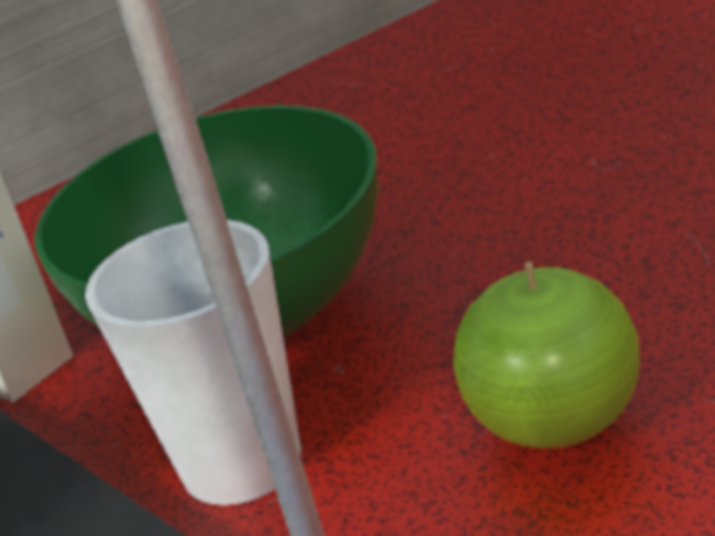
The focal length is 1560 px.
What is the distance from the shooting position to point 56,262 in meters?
0.667

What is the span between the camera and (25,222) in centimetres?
81.3

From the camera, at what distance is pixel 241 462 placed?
56.9 centimetres

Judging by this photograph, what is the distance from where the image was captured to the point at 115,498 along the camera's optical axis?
1.876 ft

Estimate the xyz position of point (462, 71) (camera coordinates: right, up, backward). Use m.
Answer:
(0.056, 0.106, -0.848)

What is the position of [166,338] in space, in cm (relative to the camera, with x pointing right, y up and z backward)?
(-6.5, -2.4, -53.0)

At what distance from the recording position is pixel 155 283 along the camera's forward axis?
58.5cm

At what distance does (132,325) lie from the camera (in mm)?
530

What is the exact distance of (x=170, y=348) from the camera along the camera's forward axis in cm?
53.3

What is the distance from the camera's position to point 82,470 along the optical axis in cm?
59.1

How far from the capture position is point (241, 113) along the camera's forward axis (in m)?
0.721
